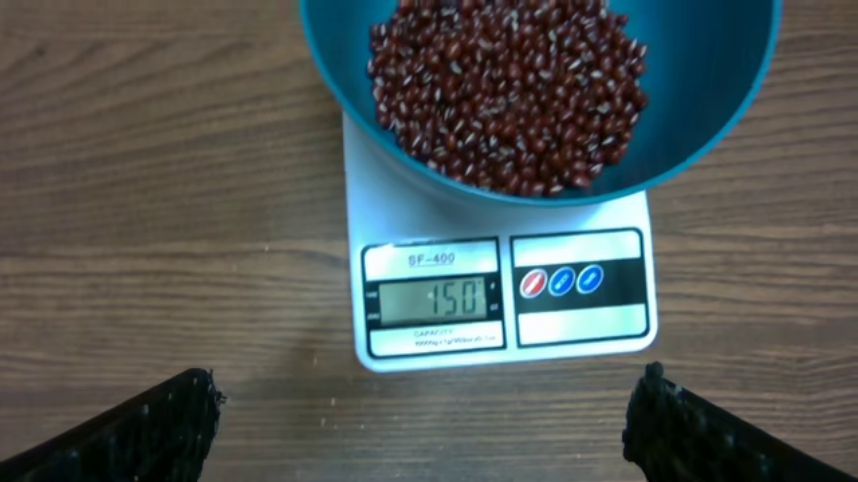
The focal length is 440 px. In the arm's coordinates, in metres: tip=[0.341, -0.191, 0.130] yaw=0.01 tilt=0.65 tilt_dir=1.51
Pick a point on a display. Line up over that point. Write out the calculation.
Display: at (436, 300)
Going straight down, the gripper lands at: (415, 357)
Offset right in the image ≈ 0.009 m
Offset up in the image ≈ 0.027 m
Image right, in the arm's axes = (cos(yaw), sin(yaw)) = (cos(0.01), sin(0.01)) = (1.000, 0.010)
Image up, in the arm's axes = (-sin(yaw), cos(yaw)) = (-0.010, 1.000)
Move = offset right × image right + offset up × image up = 0.009 × (1.000, 0.010) + 0.027 × (-0.010, 1.000) = (0.009, 0.027) m
Goal = tip + move = (0.341, -0.191) + (0.009, 0.027) = (0.350, -0.164) m
Length of the move = √(0.009² + 0.027²) = 0.028 m
Lined up already (within 0.02 m)? 0.028 ≥ 0.02, so no
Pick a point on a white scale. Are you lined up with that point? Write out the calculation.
White scale: at (492, 283)
Going straight down, the gripper lands at: (415, 357)
Offset right in the image ≈ 0.037 m
Offset up in the image ≈ 0.036 m
Image right, in the arm's axes = (cos(yaw), sin(yaw)) = (cos(0.01), sin(0.01)) = (1.000, 0.010)
Image up, in the arm's axes = (-sin(yaw), cos(yaw)) = (-0.010, 1.000)
Move = offset right × image right + offset up × image up = 0.037 × (1.000, 0.010) + 0.036 × (-0.010, 1.000) = (0.037, 0.036) m
Goal = tip + move = (0.341, -0.191) + (0.037, 0.036) = (0.378, -0.155) m
Length of the move = √(0.037² + 0.036²) = 0.052 m
Lined up (within 0.02 m)? 0.052 ≥ 0.02, so no
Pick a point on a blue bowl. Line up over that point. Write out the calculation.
Blue bowl: at (711, 38)
Going straight down, the gripper lands at: (415, 357)
Offset right in the image ≈ 0.114 m
Offset up in the image ≈ 0.129 m
Image right, in the arm's axes = (cos(yaw), sin(yaw)) = (cos(0.01), sin(0.01)) = (1.000, 0.010)
Image up, in the arm's axes = (-sin(yaw), cos(yaw)) = (-0.010, 1.000)
Move = offset right × image right + offset up × image up = 0.114 × (1.000, 0.010) + 0.129 × (-0.010, 1.000) = (0.113, 0.130) m
Goal = tip + move = (0.341, -0.191) + (0.113, 0.130) = (0.454, -0.061) m
Length of the move = √(0.113² + 0.130²) = 0.172 m
Lined up already (within 0.02 m)? 0.172 ≥ 0.02, so no
